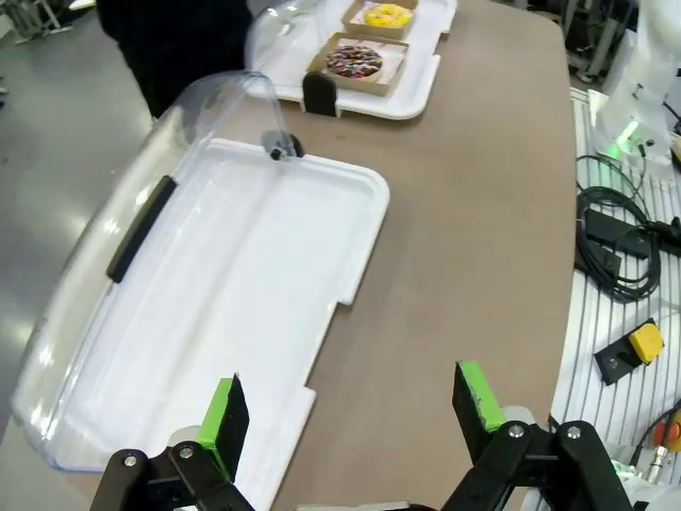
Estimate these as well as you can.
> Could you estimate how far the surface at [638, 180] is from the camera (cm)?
Somewhere near 64.7 centimeters.
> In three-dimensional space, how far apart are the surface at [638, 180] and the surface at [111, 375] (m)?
Looks like 1.020 meters.
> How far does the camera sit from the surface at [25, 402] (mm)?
Roughly 234 millimeters from the viewpoint.
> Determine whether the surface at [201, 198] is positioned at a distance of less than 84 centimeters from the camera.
yes
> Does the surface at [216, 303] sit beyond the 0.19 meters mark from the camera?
yes
